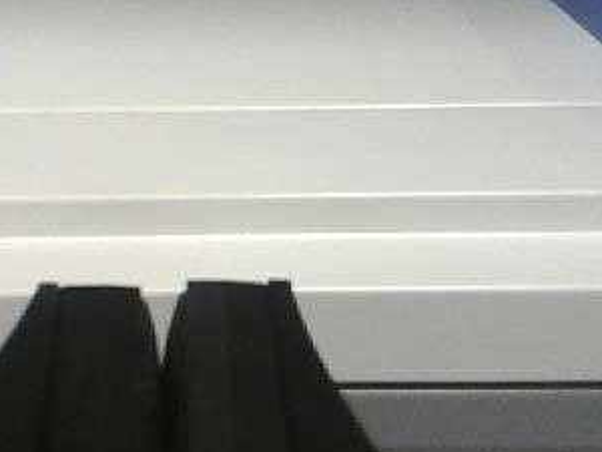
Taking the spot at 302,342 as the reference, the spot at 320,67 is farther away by 20.5 cm.
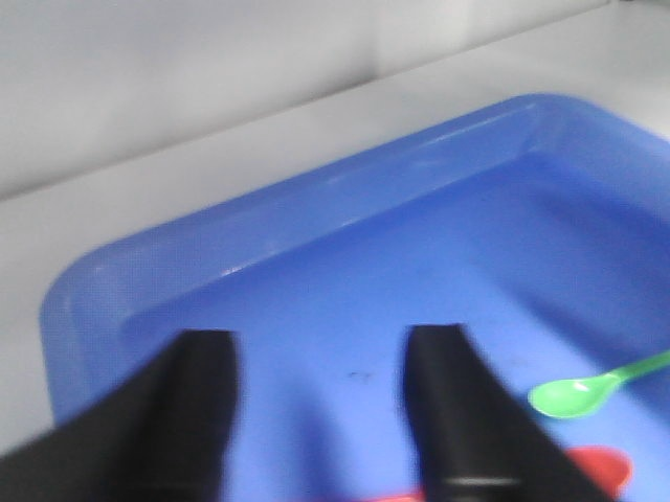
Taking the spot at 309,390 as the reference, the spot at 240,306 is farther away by 3.6 cm.
